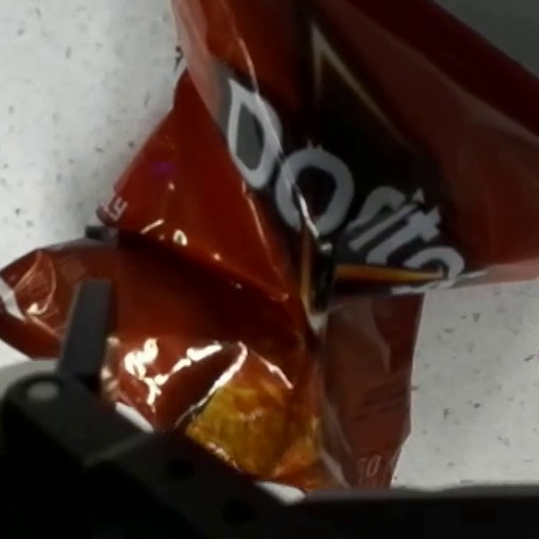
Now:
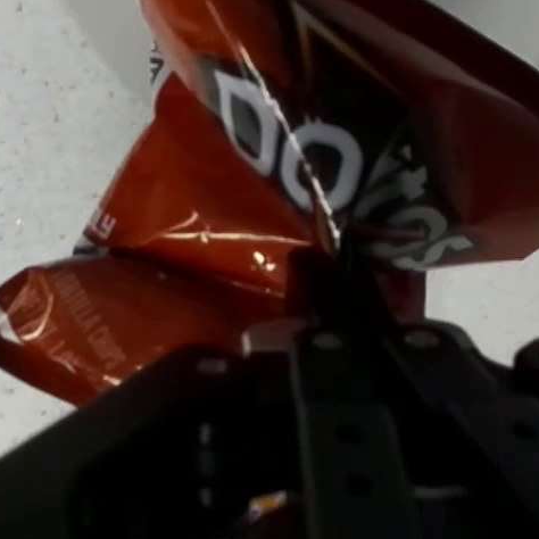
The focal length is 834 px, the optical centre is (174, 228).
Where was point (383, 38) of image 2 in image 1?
moved
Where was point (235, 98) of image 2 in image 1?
moved
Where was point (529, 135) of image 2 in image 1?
moved
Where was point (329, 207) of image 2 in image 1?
moved
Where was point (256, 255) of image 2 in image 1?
moved
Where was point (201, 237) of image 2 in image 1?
moved
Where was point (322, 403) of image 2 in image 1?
on the gripper
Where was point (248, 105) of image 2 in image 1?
moved
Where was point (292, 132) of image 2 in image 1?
moved
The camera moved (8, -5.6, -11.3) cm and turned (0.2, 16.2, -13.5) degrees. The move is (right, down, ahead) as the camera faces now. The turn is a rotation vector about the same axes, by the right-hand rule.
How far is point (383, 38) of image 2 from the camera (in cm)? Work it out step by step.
Same point in image 1: it moved, so can't triangulate
Depth ≈ 14.0 cm
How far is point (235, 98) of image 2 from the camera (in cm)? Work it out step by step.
Same point in image 1: it moved, so can't triangulate
Depth ≈ 15.0 cm
